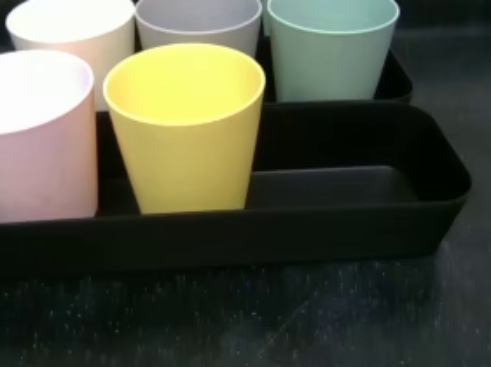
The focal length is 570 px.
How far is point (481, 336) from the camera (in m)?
0.252
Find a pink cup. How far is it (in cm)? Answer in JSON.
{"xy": [9, 107], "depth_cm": 30.0}
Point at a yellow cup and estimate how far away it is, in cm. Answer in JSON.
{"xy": [184, 88], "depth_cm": 30.2}
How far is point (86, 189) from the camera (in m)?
0.294
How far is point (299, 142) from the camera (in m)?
0.341
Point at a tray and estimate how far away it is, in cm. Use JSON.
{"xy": [359, 184], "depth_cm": 33.9}
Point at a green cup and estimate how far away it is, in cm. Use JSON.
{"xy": [332, 70], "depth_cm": 34.0}
